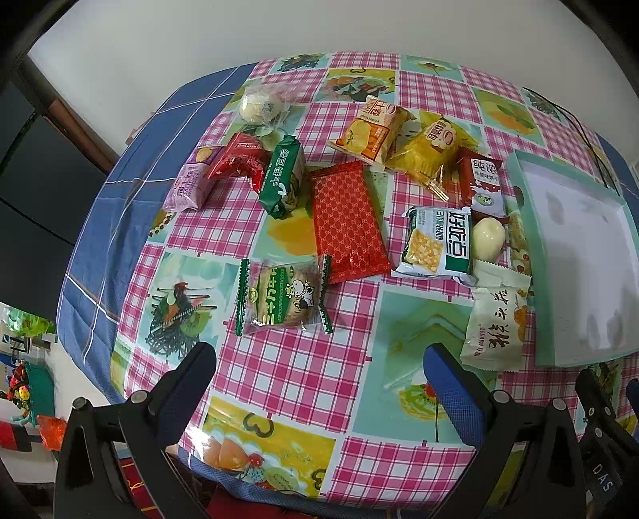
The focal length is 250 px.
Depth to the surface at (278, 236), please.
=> 22.8cm.
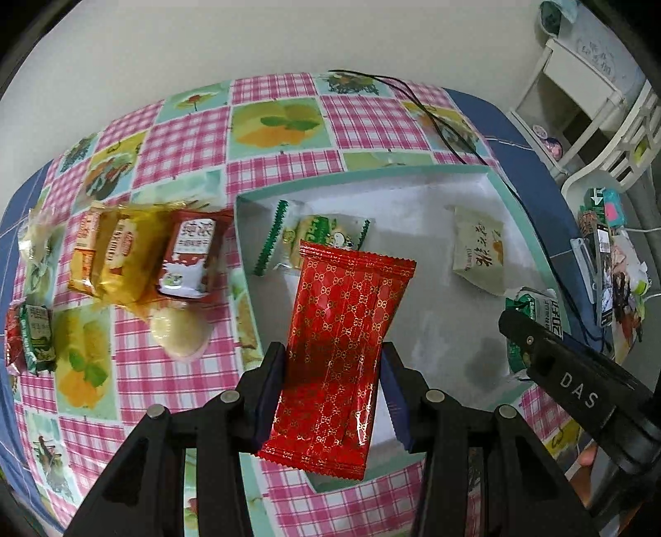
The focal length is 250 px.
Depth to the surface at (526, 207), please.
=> 26.9cm.
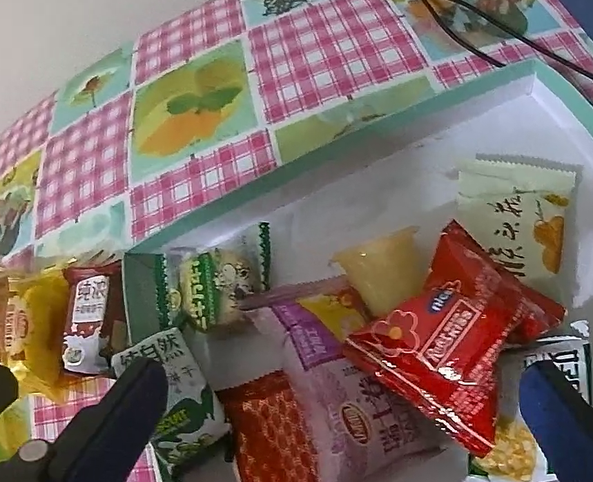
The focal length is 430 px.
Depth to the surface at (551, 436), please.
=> 7.8cm.
